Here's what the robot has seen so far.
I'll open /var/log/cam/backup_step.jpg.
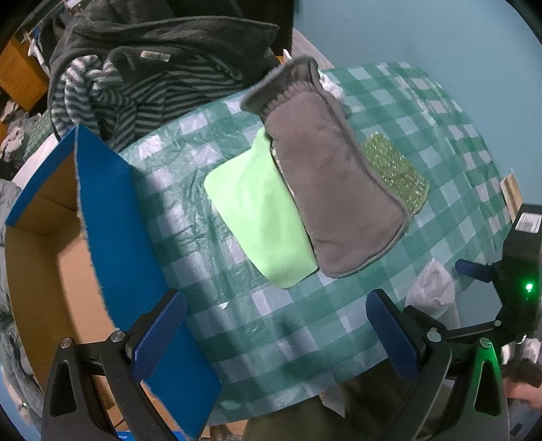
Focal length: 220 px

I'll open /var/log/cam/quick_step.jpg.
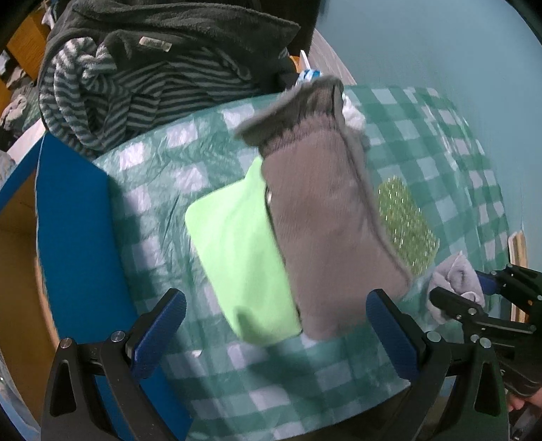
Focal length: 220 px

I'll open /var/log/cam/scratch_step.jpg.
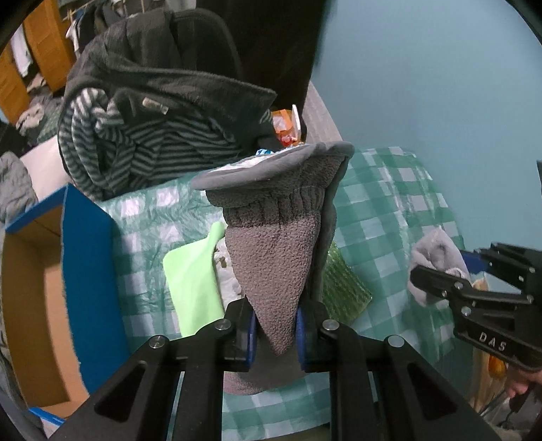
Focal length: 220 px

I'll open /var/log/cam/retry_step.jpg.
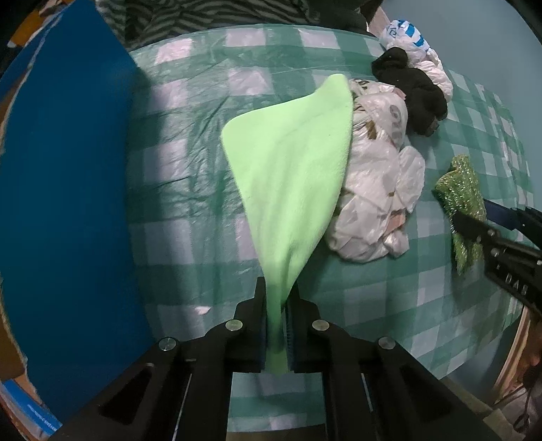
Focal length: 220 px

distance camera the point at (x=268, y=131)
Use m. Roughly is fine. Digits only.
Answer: 0.13
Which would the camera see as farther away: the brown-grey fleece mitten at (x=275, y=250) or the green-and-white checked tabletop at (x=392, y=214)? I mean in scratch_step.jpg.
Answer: green-and-white checked tabletop
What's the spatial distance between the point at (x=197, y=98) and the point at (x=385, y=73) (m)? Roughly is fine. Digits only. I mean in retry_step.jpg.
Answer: 0.16
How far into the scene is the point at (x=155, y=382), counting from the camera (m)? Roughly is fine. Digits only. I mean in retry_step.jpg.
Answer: 0.04
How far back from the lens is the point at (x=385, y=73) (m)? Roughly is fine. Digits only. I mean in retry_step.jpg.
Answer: 0.14
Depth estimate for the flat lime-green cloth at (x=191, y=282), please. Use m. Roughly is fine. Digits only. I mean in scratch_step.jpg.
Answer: 0.23
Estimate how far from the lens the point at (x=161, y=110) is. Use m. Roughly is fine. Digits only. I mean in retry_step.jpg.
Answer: 0.14
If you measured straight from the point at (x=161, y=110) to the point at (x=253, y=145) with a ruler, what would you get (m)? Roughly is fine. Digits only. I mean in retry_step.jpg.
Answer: 0.09
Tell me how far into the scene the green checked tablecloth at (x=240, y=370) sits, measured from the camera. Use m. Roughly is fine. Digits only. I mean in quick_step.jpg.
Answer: 0.17
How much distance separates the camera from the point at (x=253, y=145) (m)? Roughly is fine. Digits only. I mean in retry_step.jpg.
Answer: 0.13
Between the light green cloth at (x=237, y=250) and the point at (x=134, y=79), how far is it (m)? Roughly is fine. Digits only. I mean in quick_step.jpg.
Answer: 0.40
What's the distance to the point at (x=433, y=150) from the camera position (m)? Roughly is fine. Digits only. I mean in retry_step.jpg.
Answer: 0.15
